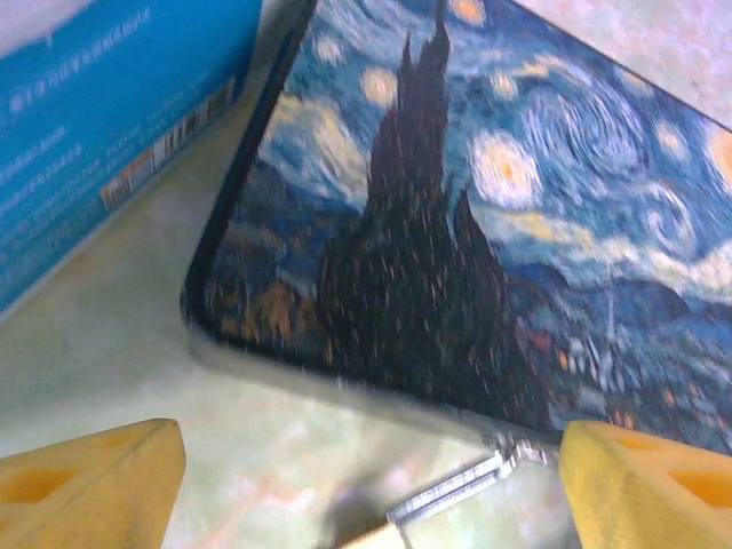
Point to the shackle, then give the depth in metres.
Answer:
(458, 492), 0.212 metres

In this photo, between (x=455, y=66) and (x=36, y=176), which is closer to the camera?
(x=36, y=176)

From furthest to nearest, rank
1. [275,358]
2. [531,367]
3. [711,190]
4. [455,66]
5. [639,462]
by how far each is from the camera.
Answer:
[711,190] > [455,66] > [531,367] > [275,358] > [639,462]

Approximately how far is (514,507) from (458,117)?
185mm

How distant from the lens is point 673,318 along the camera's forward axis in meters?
0.172

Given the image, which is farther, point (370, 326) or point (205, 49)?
point (205, 49)

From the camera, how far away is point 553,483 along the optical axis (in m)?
0.231

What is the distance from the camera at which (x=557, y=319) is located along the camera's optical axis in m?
0.152

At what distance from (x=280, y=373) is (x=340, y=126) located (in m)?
0.079

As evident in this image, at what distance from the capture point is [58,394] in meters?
0.168

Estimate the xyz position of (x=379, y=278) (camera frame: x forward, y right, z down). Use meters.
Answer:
(0.134, 0.004, 0.001)

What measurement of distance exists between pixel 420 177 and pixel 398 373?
65 millimetres

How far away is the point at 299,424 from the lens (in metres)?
0.195

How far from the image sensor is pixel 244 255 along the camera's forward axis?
0.399 feet

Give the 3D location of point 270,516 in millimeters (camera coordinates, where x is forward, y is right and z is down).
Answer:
(181, -39, 98)

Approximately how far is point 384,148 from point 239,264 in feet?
0.204

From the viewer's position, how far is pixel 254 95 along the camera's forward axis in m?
0.224

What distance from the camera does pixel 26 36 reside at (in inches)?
3.43
